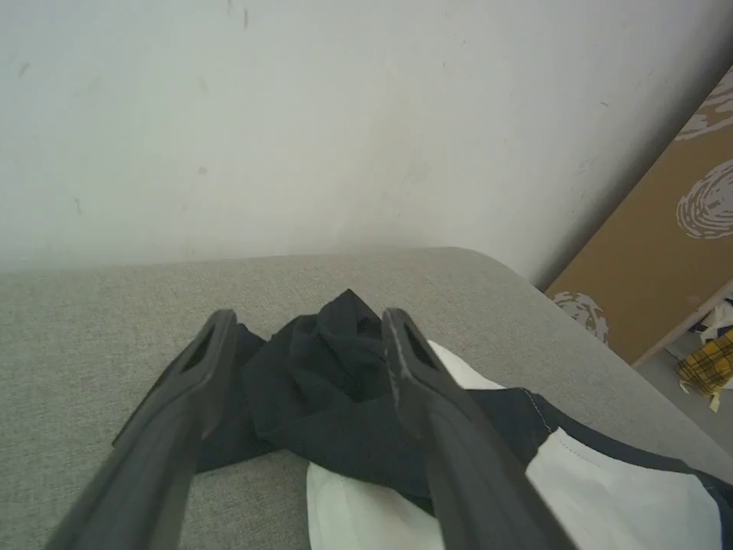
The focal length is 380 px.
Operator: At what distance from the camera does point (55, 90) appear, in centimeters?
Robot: Roughly 28.4 cm.
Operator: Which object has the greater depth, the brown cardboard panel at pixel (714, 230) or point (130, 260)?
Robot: The brown cardboard panel at pixel (714, 230).
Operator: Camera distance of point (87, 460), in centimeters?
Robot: Roughly 16.8 cm.
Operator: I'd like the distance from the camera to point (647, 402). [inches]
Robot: Roughly 16.3 in.
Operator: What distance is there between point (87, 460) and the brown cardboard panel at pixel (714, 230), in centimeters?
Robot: Roughly 99.1 cm.
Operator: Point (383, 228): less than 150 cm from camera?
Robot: Yes.
